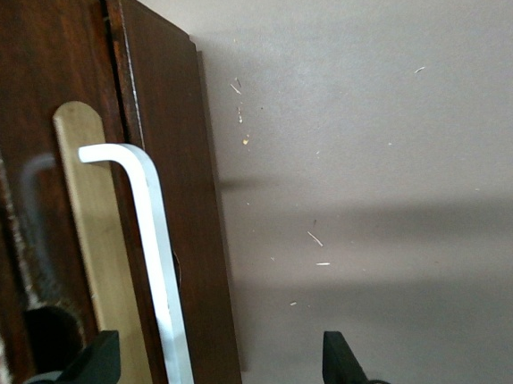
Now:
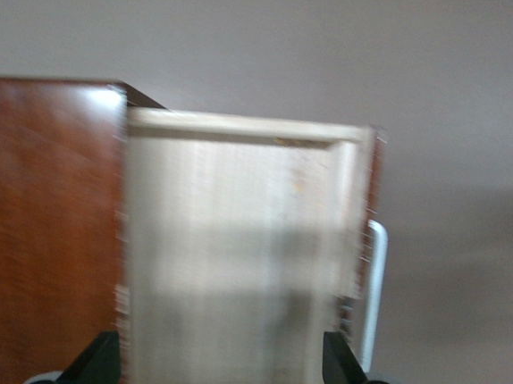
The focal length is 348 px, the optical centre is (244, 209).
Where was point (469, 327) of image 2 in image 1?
out of view
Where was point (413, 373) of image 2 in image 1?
out of view
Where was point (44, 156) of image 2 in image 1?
out of view
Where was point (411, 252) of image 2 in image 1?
out of view
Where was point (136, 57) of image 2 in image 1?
out of view
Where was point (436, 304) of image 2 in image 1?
out of view
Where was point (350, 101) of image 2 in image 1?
out of view
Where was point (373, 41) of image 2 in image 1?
out of view
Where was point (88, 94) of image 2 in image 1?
out of view
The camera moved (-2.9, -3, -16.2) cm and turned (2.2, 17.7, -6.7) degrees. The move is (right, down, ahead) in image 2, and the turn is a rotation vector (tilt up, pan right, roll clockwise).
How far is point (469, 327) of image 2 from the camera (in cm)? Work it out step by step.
In image 1: out of view, so can't triangulate
Depth by eye ~ 47.5 cm
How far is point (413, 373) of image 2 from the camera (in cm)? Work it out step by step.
In image 1: out of view, so can't triangulate
Depth by eye ~ 48.5 cm
